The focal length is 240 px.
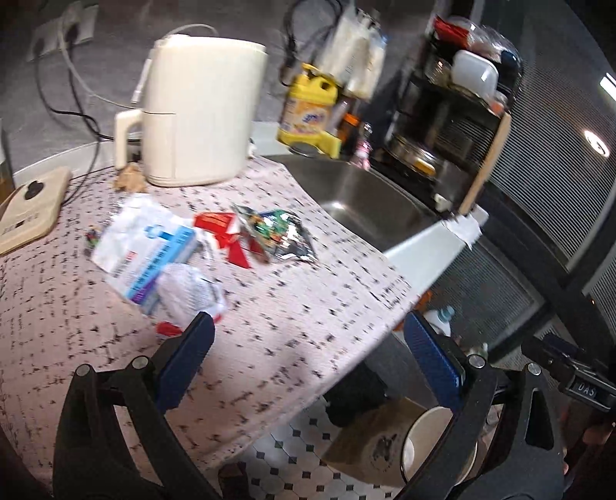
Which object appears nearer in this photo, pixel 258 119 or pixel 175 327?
pixel 175 327

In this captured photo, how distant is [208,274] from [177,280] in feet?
0.295

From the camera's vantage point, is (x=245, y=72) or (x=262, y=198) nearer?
(x=245, y=72)

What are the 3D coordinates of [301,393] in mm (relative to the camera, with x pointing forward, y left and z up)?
(187, 5, -134)

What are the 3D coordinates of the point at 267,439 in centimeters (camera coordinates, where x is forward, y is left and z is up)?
(77.6, 17.8, -85.0)

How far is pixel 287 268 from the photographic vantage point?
0.299m

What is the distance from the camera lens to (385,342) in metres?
0.983

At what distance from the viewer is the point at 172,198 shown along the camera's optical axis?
0.339 metres

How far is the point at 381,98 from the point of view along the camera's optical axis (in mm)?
639

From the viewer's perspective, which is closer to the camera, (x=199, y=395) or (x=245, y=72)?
(x=199, y=395)

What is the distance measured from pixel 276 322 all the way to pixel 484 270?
0.824m

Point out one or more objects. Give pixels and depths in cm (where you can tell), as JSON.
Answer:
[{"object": "shiny foil snack bag", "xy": [277, 234], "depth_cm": 29.6}, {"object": "cream air fryer", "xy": [200, 112], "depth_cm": 28.4}, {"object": "patterned tablecloth", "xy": [292, 330], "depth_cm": 23.5}, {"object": "crumpled white wrapper", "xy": [189, 292], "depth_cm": 17.2}, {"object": "cutting board", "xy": [30, 212]}]

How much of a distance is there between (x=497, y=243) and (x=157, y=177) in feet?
3.126

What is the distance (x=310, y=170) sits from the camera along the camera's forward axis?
0.632 metres

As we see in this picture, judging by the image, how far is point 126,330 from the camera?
0.567 ft

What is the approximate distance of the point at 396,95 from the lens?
621 mm

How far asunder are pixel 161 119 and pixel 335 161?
49.0 centimetres

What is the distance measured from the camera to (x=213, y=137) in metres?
0.326
